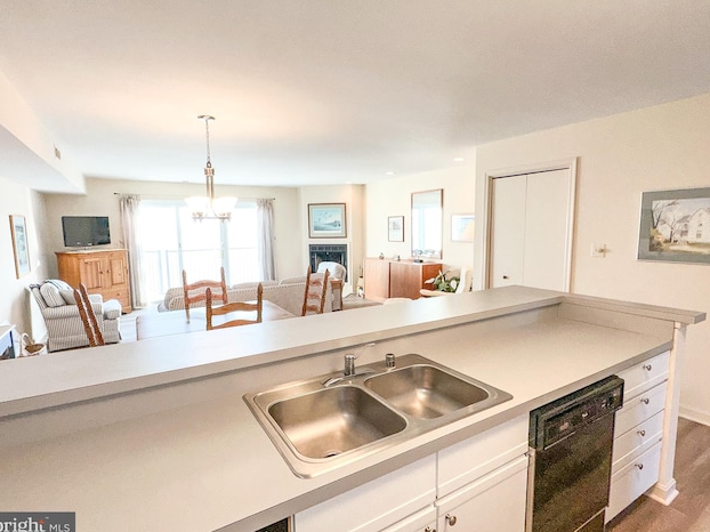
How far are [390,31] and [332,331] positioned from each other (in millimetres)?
1424

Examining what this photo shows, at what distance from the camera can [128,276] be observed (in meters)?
6.44

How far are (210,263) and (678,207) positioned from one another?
23.8 ft

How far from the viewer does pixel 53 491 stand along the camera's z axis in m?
0.80

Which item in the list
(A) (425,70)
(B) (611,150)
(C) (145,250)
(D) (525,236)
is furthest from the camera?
(C) (145,250)

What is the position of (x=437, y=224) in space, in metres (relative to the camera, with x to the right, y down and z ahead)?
(1.40, -0.71, 6.10)

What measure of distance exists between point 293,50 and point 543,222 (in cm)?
291

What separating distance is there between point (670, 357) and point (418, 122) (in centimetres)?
243

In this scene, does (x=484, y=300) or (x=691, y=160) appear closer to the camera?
(x=484, y=300)

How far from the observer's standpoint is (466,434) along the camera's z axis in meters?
1.07

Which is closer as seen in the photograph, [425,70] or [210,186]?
[425,70]

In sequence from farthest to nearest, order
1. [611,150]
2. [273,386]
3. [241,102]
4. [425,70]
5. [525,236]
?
[525,236] → [611,150] → [241,102] → [425,70] → [273,386]

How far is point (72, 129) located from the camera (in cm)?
317

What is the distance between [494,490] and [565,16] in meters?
1.96

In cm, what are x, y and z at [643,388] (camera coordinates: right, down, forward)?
(137, 58, 171)

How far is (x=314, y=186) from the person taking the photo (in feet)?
25.9

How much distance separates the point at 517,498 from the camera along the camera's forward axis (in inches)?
50.6

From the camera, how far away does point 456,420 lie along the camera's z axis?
1.09 metres

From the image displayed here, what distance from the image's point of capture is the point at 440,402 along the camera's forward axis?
147 centimetres

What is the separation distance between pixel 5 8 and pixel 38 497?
1.85 metres

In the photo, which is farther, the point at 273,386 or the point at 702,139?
the point at 702,139

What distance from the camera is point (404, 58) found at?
1977 mm

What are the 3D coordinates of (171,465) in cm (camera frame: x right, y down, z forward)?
(-46, 50, 89)
